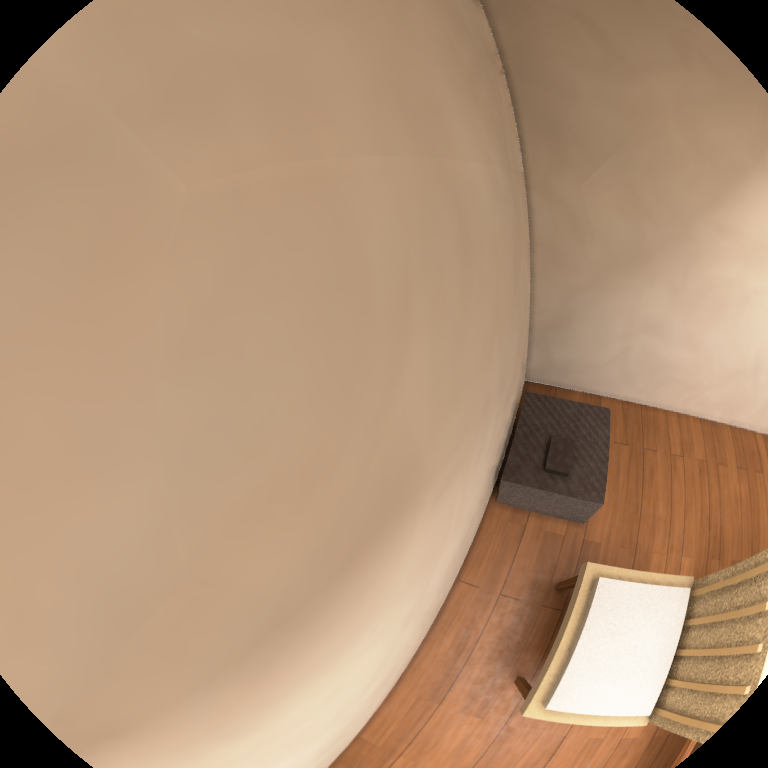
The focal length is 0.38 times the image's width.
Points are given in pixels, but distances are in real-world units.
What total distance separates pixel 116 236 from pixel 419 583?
2.562 ft

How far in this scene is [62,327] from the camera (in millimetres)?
61

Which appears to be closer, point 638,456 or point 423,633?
point 423,633

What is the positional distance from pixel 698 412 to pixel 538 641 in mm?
1953

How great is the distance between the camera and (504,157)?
639 mm

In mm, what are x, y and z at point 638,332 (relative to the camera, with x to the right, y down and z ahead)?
(1547, -313, 1267)

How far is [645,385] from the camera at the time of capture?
4.753ft

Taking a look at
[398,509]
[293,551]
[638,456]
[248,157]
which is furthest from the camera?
[638,456]

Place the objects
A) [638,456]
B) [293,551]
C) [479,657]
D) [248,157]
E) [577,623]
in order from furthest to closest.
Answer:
[638,456], [479,657], [577,623], [293,551], [248,157]

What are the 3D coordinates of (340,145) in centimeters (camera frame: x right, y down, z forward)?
(-3.2, -17.5, 16.1)

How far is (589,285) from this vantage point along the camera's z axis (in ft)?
4.223

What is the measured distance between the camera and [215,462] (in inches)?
5.40

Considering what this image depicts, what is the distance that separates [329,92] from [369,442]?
0.304 meters

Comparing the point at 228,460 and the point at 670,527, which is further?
the point at 670,527

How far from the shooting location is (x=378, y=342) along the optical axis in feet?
0.834

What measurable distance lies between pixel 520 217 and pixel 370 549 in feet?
4.037

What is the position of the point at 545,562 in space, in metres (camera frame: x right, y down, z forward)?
(0.853, 0.943, 1.165)

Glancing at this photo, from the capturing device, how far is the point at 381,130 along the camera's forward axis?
19.1cm

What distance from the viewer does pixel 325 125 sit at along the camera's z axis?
14.4 cm

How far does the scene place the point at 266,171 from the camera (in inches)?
4.86

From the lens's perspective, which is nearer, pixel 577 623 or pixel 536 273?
pixel 577 623

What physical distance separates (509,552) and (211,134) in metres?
1.745

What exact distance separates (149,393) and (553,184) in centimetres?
163.7
